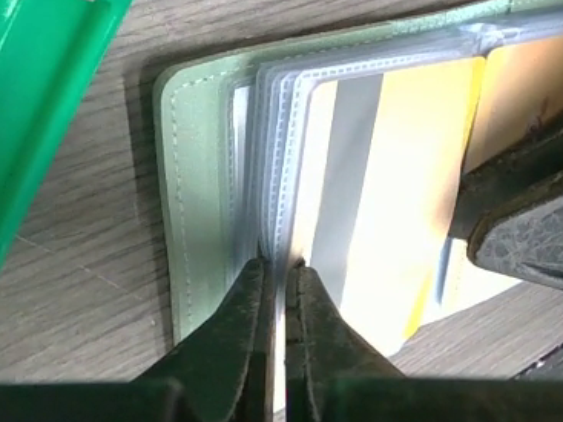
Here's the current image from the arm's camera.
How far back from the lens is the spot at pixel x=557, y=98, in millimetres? 185
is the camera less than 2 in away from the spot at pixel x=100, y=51 No.
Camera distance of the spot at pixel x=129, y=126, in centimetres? 12.6
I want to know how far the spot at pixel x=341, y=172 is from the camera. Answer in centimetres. 14.7
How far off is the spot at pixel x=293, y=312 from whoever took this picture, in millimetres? 113
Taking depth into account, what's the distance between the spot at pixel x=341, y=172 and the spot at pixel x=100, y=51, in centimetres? 7.5
